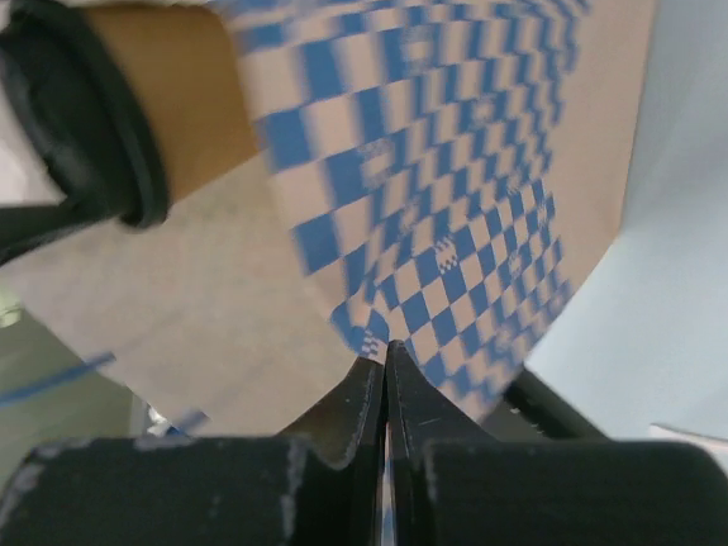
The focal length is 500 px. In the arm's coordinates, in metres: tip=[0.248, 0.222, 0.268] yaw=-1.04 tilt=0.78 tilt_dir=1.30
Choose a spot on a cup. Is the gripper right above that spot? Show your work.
Cup: at (171, 88)
Going straight down, the gripper lands at: (537, 231)
Error right in the picture ≈ -0.091 m
Error up in the picture ≈ 0.071 m
Picture right, in the arm's axes = (cos(yaw), sin(yaw)) = (cos(-1.04), sin(-1.04)) = (0.506, -0.862)
Picture up, in the arm's axes = (-sin(yaw), cos(yaw)) = (0.862, 0.506)
Move = error right × picture right + error up × picture up = -0.091 × (0.506, -0.862) + 0.071 × (0.862, 0.506) = (0.015, 0.114) m
New position = tip + move = (0.248, 0.222) + (0.015, 0.114) = (0.263, 0.336) m
Distance to move = √(0.015² + 0.114²) = 0.115 m
Lined up (within 0.02 m)? 0.115 ≥ 0.02, so no
